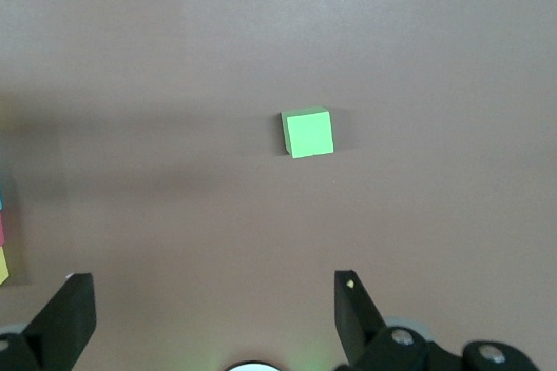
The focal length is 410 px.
**Question:** Please report the distance between the fingertips and the green cube. Answer in inches. Tell me briefly.
**Answer:** roughly 16.4 inches

